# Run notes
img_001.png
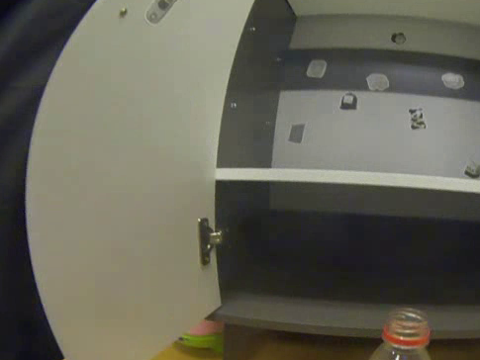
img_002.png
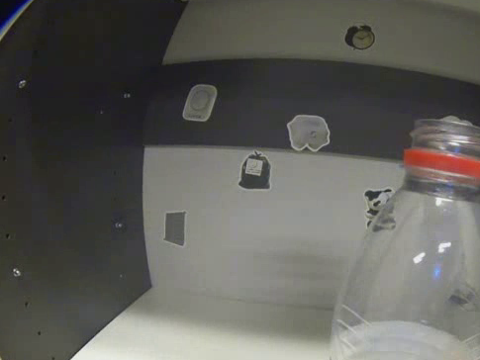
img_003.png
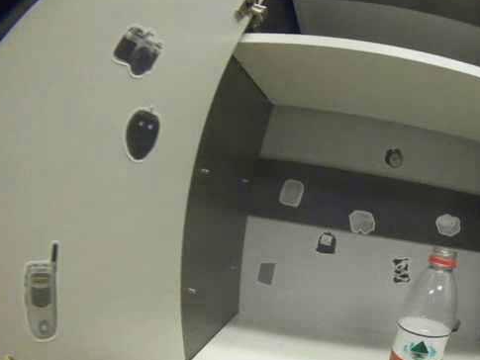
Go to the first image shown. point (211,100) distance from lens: 0.38 metres
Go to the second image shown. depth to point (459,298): 0.06 metres
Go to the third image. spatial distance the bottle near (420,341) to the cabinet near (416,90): 0.35 metres
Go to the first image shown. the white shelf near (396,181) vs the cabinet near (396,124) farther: The cabinet
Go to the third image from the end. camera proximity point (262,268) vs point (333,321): Point (333,321)
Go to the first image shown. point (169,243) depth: 0.31 metres
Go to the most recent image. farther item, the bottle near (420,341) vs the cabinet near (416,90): The cabinet
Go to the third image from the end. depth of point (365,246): 0.54 metres
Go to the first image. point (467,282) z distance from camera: 0.39 metres
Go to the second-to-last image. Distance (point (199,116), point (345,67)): 0.17 metres
